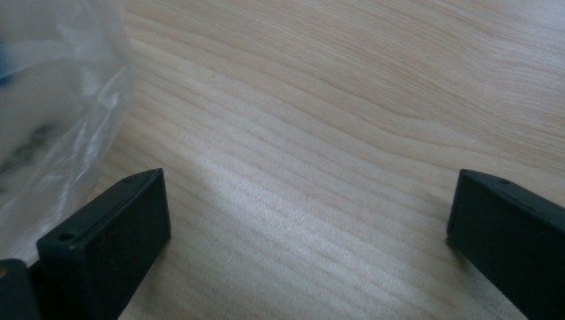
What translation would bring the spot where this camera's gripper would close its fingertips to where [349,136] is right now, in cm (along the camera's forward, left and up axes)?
(0.0, -1.8, 1.8)

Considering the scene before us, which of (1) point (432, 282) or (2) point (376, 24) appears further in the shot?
(2) point (376, 24)

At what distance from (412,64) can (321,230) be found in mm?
84

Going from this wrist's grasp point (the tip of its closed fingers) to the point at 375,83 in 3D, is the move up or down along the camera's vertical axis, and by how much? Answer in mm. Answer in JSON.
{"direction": "up", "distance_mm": 41}

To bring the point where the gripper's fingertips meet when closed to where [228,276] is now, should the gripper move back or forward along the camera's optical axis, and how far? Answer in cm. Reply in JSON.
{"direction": "back", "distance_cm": 1.8}

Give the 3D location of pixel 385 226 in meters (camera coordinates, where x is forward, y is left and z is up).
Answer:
(0.099, -0.036, -0.022)

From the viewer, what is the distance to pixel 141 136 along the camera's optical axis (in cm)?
11.6

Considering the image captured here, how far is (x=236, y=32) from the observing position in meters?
0.137

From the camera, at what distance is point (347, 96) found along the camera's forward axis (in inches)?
4.74

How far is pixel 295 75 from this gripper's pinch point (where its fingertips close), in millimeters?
47

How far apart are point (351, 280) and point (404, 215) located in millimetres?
29

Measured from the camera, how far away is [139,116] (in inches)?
4.71

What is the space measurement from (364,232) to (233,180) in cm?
5.0

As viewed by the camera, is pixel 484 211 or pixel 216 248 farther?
pixel 216 248

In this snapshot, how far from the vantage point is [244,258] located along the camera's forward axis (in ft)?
0.315

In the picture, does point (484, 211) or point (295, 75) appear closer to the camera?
point (484, 211)

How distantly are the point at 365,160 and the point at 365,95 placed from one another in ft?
0.098

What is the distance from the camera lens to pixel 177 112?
0.120m

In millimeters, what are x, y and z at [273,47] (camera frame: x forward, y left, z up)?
(133, 3, 52)

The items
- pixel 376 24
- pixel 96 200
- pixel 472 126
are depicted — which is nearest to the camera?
pixel 96 200

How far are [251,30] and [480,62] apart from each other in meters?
0.105

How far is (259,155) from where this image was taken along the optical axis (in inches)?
4.34

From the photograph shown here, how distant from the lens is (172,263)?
3.77 inches

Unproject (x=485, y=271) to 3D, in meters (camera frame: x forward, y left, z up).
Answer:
(0.075, -0.053, -0.029)

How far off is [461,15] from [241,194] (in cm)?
13.7

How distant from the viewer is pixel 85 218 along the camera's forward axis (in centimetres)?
6.1

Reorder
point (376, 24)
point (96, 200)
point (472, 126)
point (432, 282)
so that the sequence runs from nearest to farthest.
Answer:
point (96, 200) → point (432, 282) → point (472, 126) → point (376, 24)
